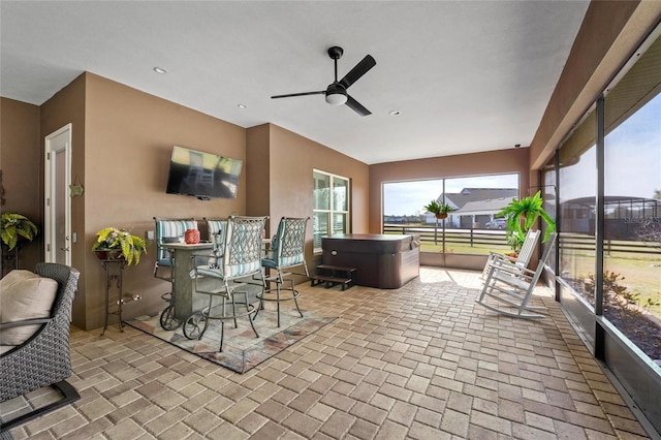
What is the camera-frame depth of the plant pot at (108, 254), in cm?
297.9
